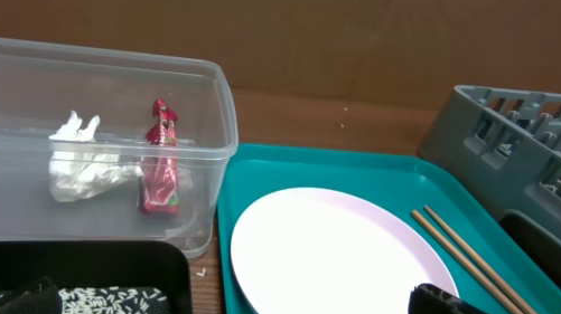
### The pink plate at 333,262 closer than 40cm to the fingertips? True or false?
True.

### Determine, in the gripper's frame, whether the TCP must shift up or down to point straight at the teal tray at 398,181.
Down.

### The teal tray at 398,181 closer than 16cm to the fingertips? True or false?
False.

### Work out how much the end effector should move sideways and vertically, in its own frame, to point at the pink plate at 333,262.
Right 8.5cm, down 13.9cm.

